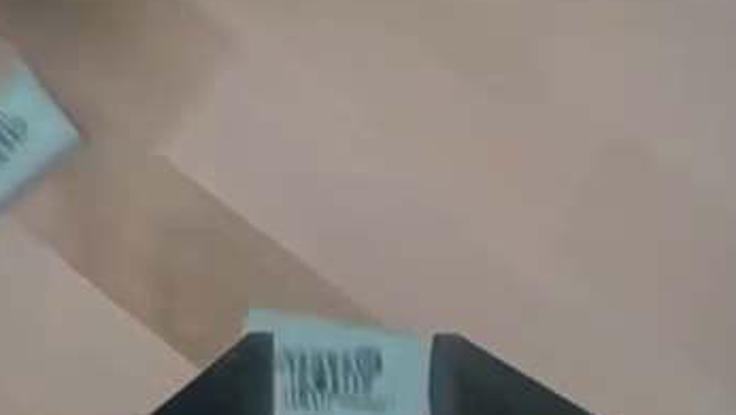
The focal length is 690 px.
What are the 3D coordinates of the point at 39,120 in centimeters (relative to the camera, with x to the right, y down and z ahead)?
(-11.0, -2.9, 22.1)

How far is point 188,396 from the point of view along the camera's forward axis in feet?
0.236

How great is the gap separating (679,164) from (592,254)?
0.038m

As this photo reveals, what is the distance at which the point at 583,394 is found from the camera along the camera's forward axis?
0.722 feet

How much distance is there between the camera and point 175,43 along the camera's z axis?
22.4 cm

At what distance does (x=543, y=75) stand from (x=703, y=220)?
0.215ft

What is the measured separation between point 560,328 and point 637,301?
24 mm

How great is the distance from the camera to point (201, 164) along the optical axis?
0.728 feet

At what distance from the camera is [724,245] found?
0.225m

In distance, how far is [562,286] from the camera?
0.729ft

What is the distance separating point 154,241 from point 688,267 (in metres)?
0.167

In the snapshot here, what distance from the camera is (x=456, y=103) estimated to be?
0.225m

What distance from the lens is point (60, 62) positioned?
0.223 meters

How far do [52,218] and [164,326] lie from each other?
0.172 ft

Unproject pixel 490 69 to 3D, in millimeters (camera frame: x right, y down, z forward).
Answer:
(37, -43, 226)

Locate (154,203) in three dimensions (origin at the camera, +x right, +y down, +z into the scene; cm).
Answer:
(-7.0, -0.1, 22.1)

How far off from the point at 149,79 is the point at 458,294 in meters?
0.121

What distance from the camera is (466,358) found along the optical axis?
94mm
